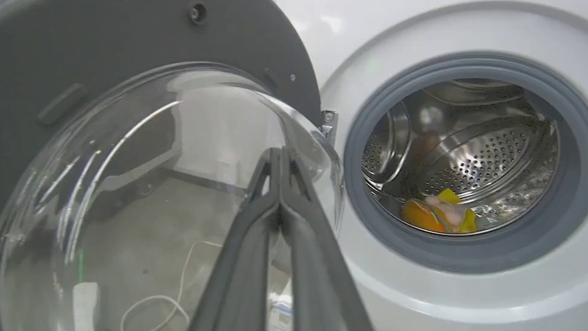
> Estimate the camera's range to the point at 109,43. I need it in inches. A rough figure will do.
Somewhere near 7 in.
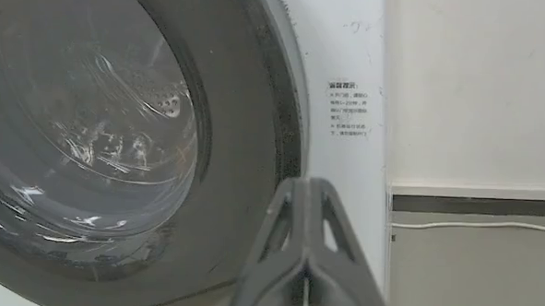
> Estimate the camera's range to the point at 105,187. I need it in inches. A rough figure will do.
Somewhere near 20 in.
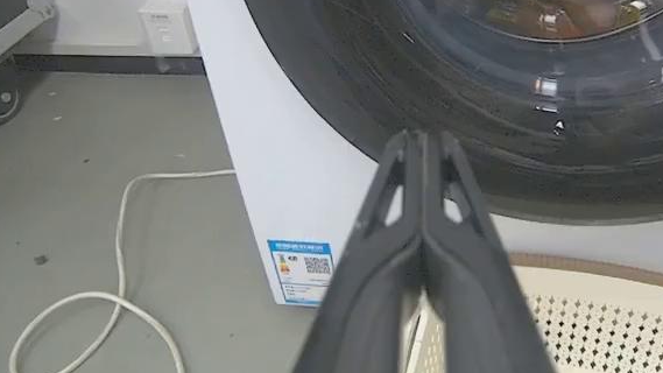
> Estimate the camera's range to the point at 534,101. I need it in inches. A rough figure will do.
Somewhere near 18 in.
